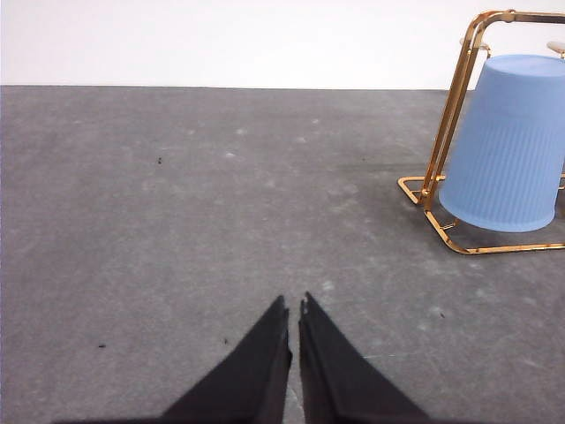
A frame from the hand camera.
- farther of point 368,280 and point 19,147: point 19,147
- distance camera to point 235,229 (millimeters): 349
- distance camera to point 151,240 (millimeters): 329
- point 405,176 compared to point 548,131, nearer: point 548,131
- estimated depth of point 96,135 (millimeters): 499
